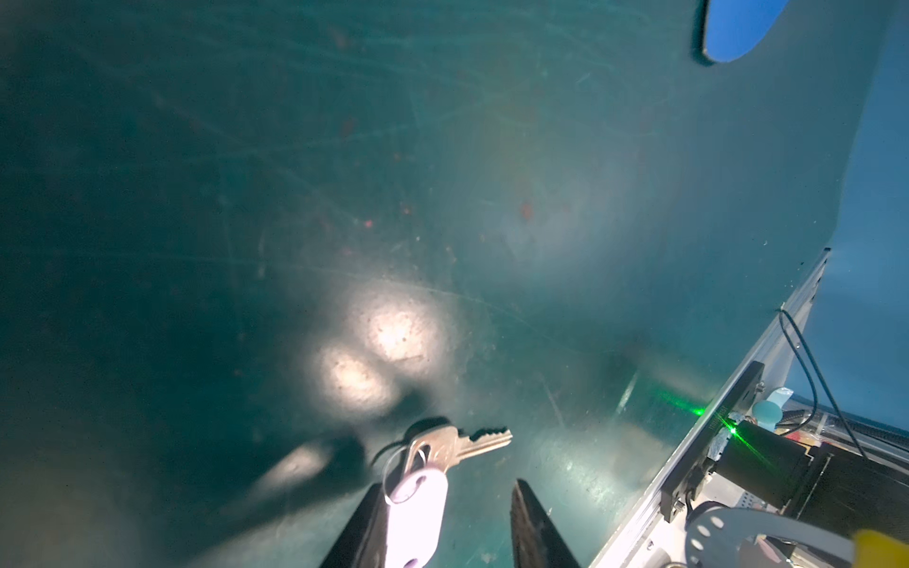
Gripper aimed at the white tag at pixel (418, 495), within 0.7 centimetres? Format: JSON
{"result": false}
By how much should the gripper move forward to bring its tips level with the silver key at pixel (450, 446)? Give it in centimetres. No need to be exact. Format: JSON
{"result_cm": 2}
